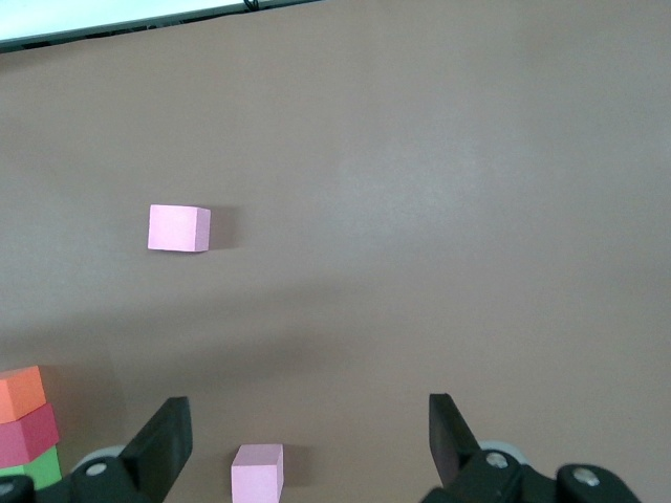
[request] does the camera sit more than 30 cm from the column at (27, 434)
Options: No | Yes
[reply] Yes
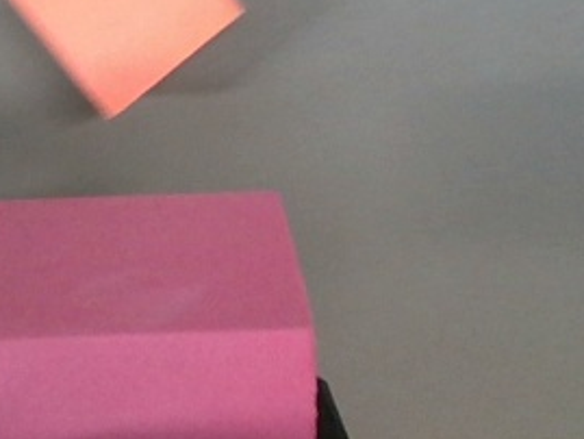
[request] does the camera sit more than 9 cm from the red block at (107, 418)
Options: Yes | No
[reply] Yes
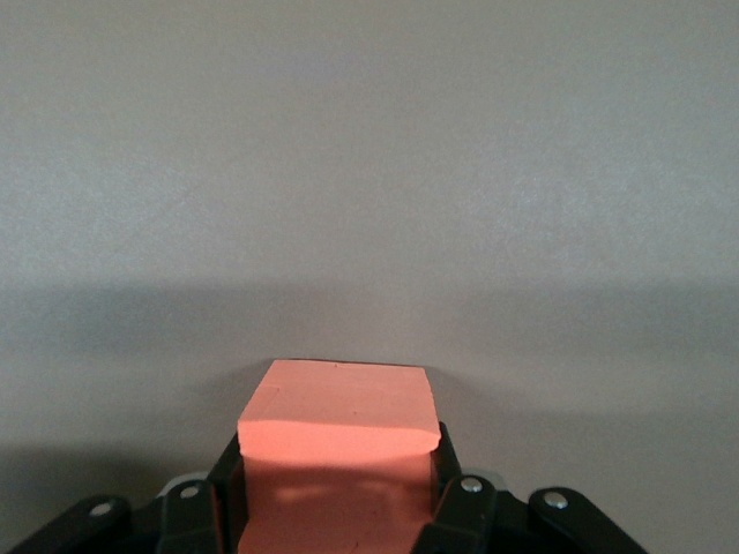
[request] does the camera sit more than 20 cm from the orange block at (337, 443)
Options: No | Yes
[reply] No
